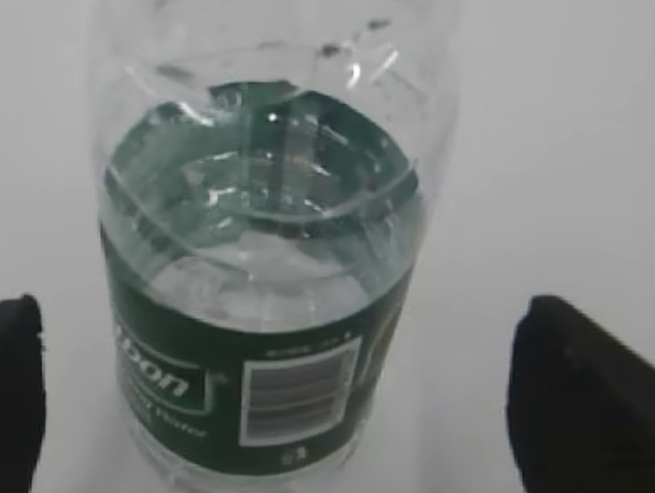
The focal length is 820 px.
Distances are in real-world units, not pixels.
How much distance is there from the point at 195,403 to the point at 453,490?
0.074 metres

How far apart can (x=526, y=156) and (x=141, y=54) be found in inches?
5.49

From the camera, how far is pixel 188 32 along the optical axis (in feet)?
0.984

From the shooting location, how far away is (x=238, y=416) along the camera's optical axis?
15.3cm

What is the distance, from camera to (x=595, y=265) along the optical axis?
246mm

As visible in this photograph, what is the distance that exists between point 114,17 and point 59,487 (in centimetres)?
18.2

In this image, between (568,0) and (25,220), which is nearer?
(25,220)

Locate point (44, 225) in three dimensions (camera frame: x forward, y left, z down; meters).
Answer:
(0.235, 0.082, -0.006)

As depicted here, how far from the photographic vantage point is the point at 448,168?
267 millimetres

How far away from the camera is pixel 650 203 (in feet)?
0.869

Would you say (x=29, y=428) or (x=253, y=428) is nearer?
(x=29, y=428)

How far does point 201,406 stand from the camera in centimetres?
15.3

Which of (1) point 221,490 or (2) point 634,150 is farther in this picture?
(2) point 634,150

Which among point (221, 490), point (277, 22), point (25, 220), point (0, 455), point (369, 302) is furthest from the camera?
point (277, 22)

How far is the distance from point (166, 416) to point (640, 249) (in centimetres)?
15.6

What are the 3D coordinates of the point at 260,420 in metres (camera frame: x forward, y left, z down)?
(0.154, 0.012, 0.031)

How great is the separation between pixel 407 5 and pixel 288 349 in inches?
8.79

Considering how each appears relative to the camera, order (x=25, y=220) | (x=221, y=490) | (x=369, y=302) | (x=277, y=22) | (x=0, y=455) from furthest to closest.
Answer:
(x=277, y=22) > (x=25, y=220) > (x=221, y=490) > (x=369, y=302) > (x=0, y=455)

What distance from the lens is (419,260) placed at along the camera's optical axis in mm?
241

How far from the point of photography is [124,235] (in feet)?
0.432

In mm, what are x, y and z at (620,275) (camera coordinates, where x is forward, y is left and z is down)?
(244, -84, 8)

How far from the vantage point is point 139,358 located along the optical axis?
0.154 metres

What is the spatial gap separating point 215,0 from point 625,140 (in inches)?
6.31
